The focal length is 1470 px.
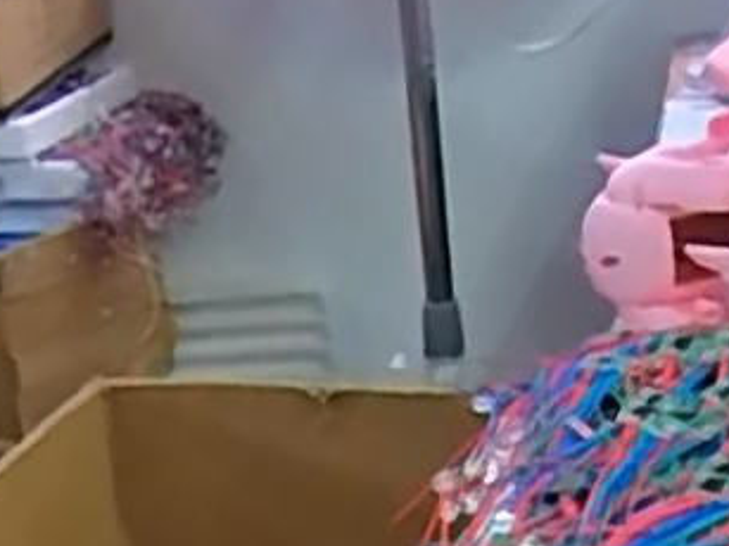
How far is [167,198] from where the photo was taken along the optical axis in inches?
60.22

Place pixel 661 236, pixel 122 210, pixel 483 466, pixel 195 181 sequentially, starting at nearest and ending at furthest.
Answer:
pixel 483 466, pixel 661 236, pixel 122 210, pixel 195 181

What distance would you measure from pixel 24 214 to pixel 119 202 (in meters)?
0.094

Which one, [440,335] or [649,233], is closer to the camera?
[649,233]

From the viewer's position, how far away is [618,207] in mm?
645

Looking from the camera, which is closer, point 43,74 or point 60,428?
point 60,428

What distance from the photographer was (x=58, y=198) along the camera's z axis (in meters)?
1.423

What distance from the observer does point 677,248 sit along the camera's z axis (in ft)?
2.089

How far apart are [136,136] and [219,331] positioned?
317 mm

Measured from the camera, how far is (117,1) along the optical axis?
5.503 feet

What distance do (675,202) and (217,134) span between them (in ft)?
3.438

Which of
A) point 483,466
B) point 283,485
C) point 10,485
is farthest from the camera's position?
point 283,485

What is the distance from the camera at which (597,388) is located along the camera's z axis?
1.416 feet

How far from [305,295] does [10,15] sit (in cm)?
45.6

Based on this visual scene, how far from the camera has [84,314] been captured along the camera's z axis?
1.450 m

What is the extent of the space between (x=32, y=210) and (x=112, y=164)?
3.69 inches

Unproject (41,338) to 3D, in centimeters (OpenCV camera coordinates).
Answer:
(-31.5, 6.4, 142.4)

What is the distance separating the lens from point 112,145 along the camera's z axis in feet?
4.895

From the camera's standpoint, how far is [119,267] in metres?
1.445

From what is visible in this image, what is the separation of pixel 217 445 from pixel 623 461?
453 millimetres

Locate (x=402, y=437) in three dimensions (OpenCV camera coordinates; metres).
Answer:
(0.019, 0.083, 0.744)

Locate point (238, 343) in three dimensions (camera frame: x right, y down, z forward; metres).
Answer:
(-0.151, 0.084, 1.761)

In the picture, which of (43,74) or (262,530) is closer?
(262,530)
